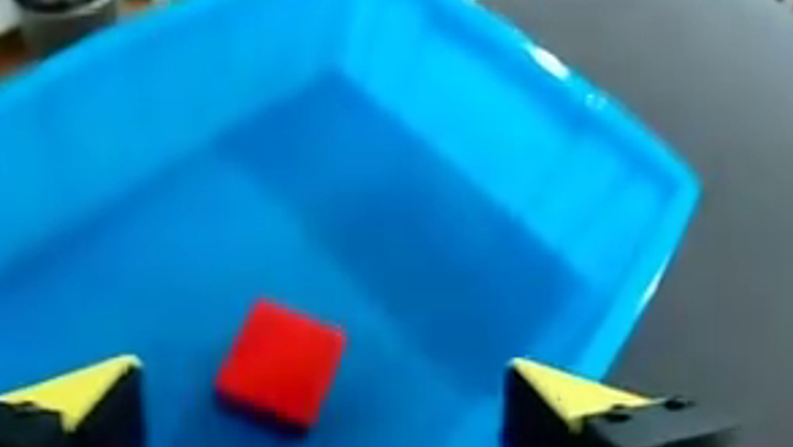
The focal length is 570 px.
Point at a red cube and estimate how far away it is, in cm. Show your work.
Position in the image: (282, 364)
Opposite edges: (234, 348), (330, 386)
Apparent span = √((330 − 234)² + (386 − 348)²) = 103 px
Actual span ≈ 2.9 cm
Distance = focal length × actual span ÷ apparent span = 570 × 2.9 ÷ 103 = 16.0 cm
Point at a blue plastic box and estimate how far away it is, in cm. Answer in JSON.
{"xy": [326, 139], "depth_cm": 24.5}
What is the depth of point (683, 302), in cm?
22.1
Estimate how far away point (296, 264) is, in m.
0.207
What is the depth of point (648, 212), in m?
0.178
